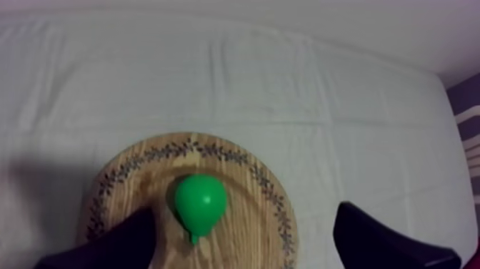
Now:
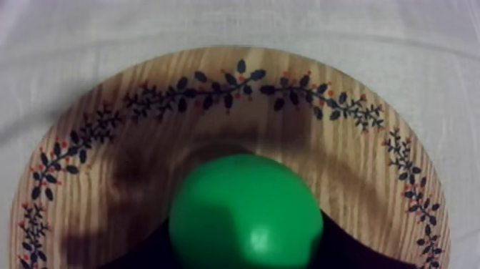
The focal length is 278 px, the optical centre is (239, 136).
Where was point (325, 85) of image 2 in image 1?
[222, 147]
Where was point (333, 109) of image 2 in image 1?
[225, 156]
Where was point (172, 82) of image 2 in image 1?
[163, 146]
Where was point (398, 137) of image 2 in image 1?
[256, 167]
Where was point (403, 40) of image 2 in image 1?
[263, 123]
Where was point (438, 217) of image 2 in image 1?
[284, 203]
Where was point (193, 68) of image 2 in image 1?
[171, 140]
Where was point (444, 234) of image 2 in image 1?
[289, 210]
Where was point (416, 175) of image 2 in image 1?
[267, 183]
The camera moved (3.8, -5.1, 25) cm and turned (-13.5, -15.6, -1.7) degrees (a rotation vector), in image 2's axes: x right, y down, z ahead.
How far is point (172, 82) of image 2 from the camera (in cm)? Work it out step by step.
Match in image 1: (163, 146)
Lens distortion: small
With the camera's turn undone = (163, 146) rotated by (13.5, 15.6, 1.7) degrees = (241, 79)
Disparity in x = 241 - 172 = 69 px
Pixels from centre = 241 - 239 = 2 px
Depth = (focal length · move right - pixels from centre · move ahead) / disparity = (278 · 3.8 - 2 · 25) / 69 = (1056.4 - 50) / 69 = 1006.4 / 69 = 14.6 cm
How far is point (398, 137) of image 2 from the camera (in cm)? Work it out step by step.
Match in image 1: (256, 167)
Lens distortion: too large to triangulate
Depth by eye ≈ 16.2 cm
